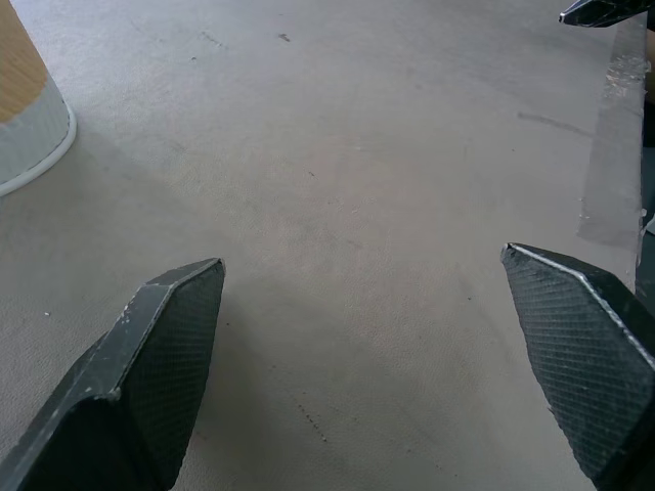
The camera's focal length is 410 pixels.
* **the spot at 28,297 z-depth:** 4 inches
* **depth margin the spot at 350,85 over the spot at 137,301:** 4 inches
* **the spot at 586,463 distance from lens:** 3 inches
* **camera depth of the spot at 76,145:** 5 inches
